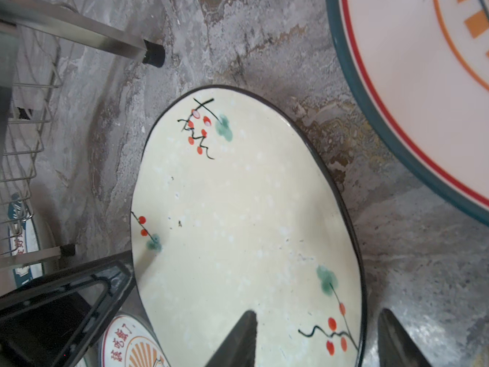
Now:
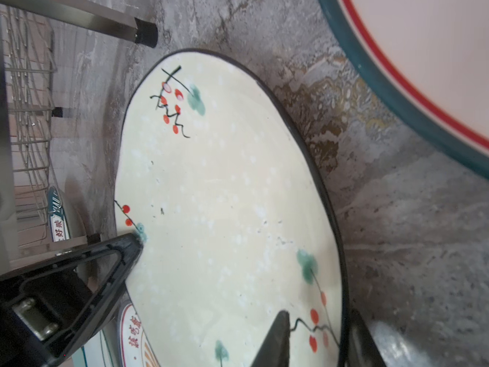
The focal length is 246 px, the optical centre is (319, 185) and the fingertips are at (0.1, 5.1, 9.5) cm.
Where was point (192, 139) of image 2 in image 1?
[216, 161]
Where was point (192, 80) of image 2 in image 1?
[222, 111]
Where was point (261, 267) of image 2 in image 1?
[281, 280]
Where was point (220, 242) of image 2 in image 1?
[240, 255]
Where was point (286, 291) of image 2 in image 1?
[305, 302]
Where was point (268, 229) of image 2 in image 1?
[289, 246]
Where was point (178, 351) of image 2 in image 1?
[190, 356]
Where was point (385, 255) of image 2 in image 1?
[383, 263]
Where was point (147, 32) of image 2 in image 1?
[156, 53]
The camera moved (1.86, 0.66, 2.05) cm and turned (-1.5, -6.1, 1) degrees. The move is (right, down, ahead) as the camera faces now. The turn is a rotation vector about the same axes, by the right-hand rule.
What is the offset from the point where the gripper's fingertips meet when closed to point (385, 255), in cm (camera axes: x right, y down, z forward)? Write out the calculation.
Match in image 1: (383, 263)
Lens distortion: small
Corrected for the turn = (383, 263) rotated by (1.5, 6.1, -1) degrees = (413, 257)
Disparity in x = 413 − 385 = 28 px
Pixels from centre = 413 − 319 = 94 px
Depth = (focal length × move right − pixels from centre × move ahead) / disparity = (246 × 1.86 − 94 × 2.05) / 28 = (457.56 − 192.7) / 28 = 264.86 / 28 = 9.5 cm
Right of the camera ≈ 2.5 cm
Down from the camera ≈ 2.5 cm
From the fingertips = (right, down, depth) − fingertips = (2.5, 2.5, 9.5) − (0.1, 5.1, 9.5) = (2.4, -2.6, 0.0) cm
Between the fingers? no
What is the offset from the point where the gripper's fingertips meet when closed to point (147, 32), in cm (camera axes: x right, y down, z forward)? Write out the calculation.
Match in image 1: (156, 53)
Lens distortion: small
Corrected for the turn = (156, 53) rotated by (1.5, 6.1, -1) degrees = (187, 56)
Disparity in x = 187 − 147 = 40 px
Pixels from centre = 187 − 319 = -132 px
Depth = (focal length × move right − pixels from centre × move ahead) / disparity = (246 × 1.86 − (-132) × 2.05) / 40 = (457.56 − (-270.6)) / 40 = 728.16 / 40 = 18.2 cm
Right of the camera ≈ -12.7 cm
Down from the camera ≈ -10.6 cm
From the fingertips = (right, down, depth) − fingertips = (-12.7, -10.6, 18.2) − (0.1, 5.1, 9.5) = (-12.8, -15.7, 8.7) cm
Between the fingers? no
